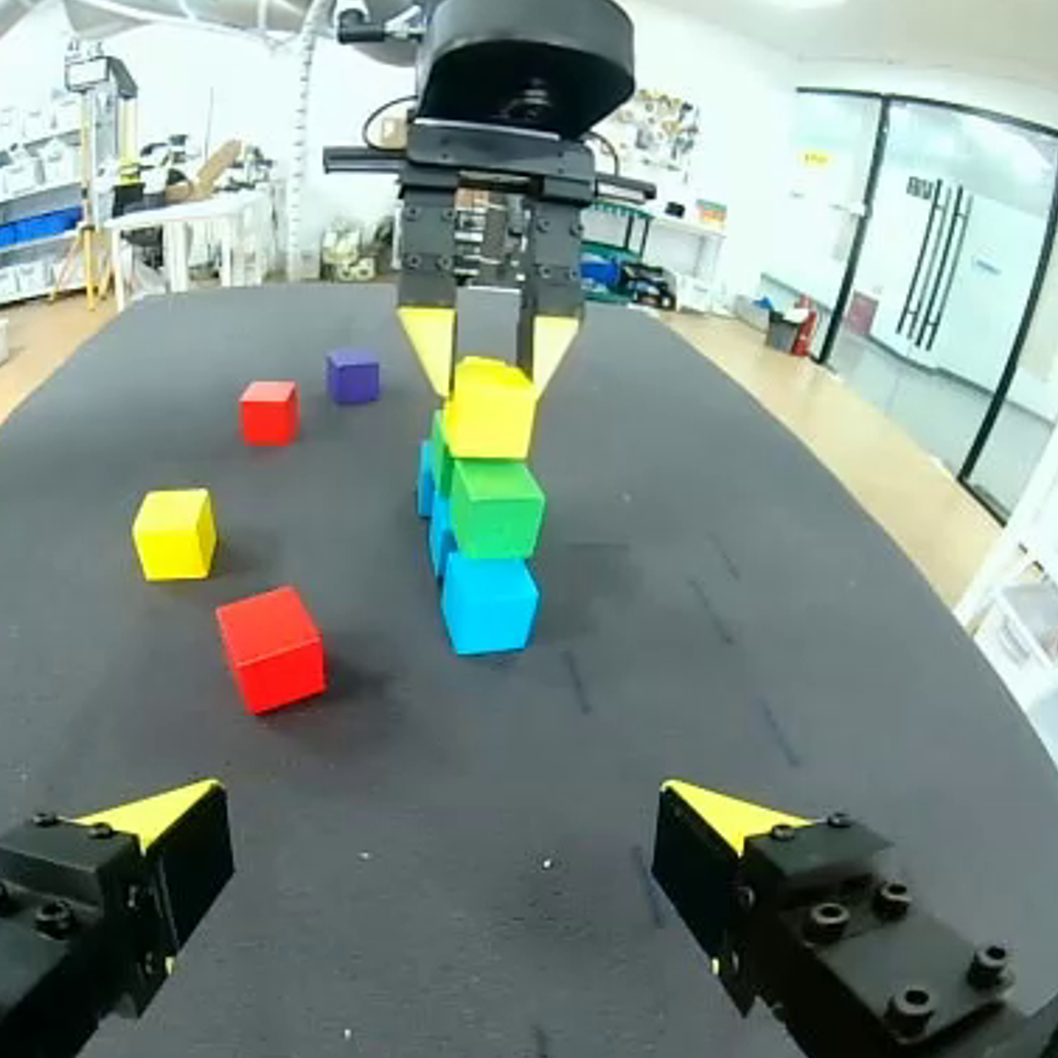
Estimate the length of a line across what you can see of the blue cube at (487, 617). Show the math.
True size ~ 3.6 cm
Endpoints: (484, 652), (494, 562)
Size in the image = sqrt((494 - 484)**2 + (652 - 562)**2) = 91 px
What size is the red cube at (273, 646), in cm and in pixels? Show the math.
True size ~ 3.9 cm
Endpoints: (256, 595), (291, 699)
Size in the image = sqrt((291 - 256)**2 + (699 - 595)**2) = 110 px
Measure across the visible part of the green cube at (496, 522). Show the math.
True size ~ 3.8 cm
Endpoints: (496, 461), (496, 557)
Size in the image = 557 - 461 = 96 px
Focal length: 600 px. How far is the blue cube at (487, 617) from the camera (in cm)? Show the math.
Distance = focal length * true size / size in the image = 600 * 3.6 / 91 = 23.7 cm
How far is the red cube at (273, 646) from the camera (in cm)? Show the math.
Distance = focal length * true size / size in the image = 600 * 3.9 / 110 = 21.3 cm
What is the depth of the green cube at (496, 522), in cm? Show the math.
Distance = focal length * true size / size in the image = 600 * 3.8 / 96 = 23.8 cm
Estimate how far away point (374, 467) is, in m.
0.339
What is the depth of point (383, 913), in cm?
15.5
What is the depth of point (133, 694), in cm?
20.1
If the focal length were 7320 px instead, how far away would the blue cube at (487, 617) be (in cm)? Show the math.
Distance = focal length * true size / size in the image = 7320 * 3.6 / 91 = 289.6 cm
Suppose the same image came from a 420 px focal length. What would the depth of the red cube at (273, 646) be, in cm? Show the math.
Distance = focal length * true size / size in the image = 420 * 3.9 / 110 = 14.9 cm
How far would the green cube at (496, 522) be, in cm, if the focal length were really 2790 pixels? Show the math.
Distance = focal length * true size / size in the image = 2790 * 3.8 / 96 = 110.4 cm
